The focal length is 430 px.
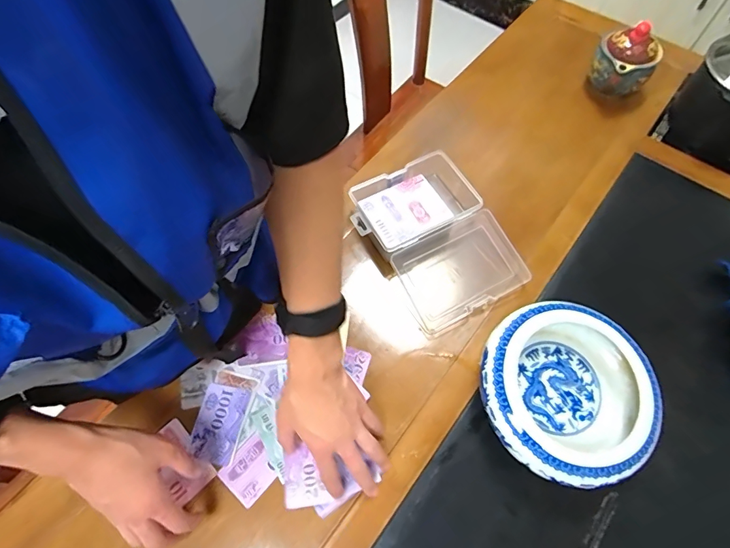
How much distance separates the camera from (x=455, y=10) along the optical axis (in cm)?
191.1

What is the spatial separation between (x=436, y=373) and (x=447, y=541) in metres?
0.179

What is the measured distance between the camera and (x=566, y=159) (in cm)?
68.5

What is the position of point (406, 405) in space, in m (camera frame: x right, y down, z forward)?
(0.051, 0.159, 0.512)

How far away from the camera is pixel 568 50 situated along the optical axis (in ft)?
2.636

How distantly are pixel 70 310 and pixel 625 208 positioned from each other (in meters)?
0.716

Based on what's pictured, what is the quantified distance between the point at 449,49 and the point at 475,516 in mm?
1945

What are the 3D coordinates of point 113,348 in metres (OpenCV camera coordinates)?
(-0.197, 0.059, 0.335)

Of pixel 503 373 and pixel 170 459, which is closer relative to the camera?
pixel 170 459

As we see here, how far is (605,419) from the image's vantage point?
1.629ft

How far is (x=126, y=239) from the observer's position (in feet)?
0.614

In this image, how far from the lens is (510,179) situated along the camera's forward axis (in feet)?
2.285

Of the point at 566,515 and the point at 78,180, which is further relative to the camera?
the point at 566,515

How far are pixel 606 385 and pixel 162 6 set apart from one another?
0.561 metres

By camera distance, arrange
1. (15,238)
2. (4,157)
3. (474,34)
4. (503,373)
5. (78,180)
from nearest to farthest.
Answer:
(78,180)
(15,238)
(4,157)
(503,373)
(474,34)

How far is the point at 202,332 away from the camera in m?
0.421

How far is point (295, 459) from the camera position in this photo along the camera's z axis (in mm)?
484

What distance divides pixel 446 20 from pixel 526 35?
125.1 centimetres

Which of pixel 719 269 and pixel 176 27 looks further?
pixel 719 269

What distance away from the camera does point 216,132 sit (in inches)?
9.61

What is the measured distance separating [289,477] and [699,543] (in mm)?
448

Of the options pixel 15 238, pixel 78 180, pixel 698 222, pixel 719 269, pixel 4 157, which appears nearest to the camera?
pixel 78 180

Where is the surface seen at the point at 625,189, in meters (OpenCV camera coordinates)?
(0.410, -0.133, 0.668)
